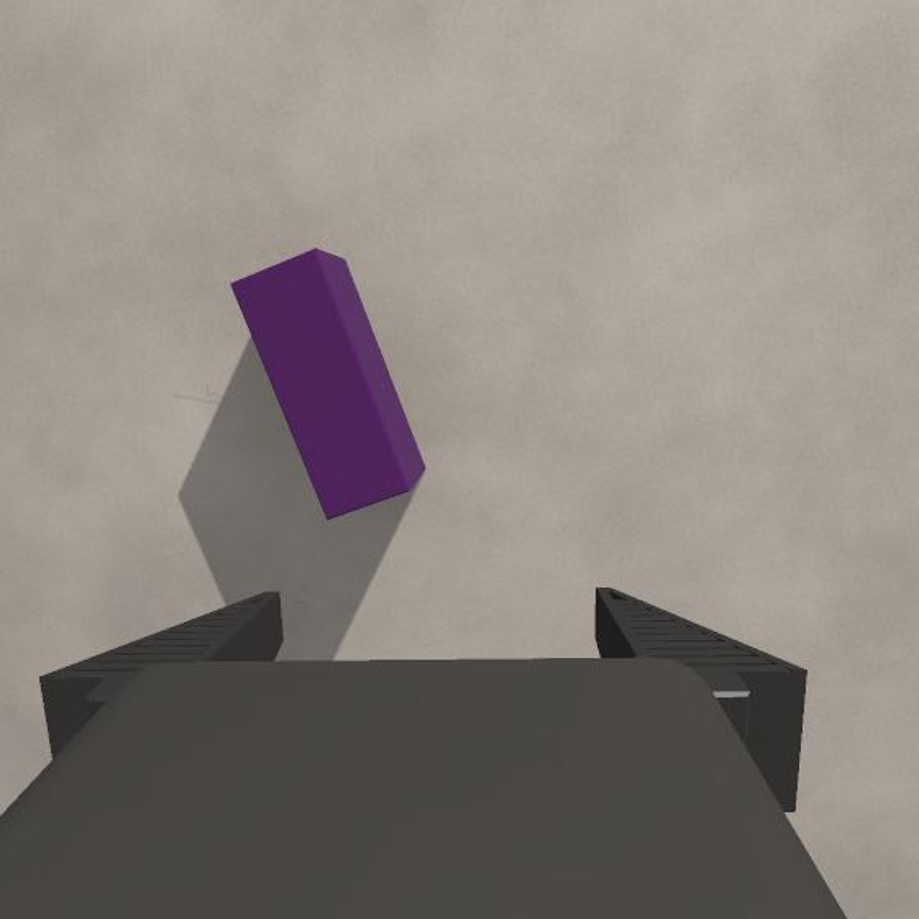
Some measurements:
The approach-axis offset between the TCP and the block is 1.3 inches.
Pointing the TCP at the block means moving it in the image up.
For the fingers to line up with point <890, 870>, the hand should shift 5.2 inches to the right.
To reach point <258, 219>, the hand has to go left.
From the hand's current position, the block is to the left.
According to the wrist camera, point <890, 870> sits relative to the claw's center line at 4.0 inches down.
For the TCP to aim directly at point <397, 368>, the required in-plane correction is 0.6 inches to the left and 1.8 inches up.
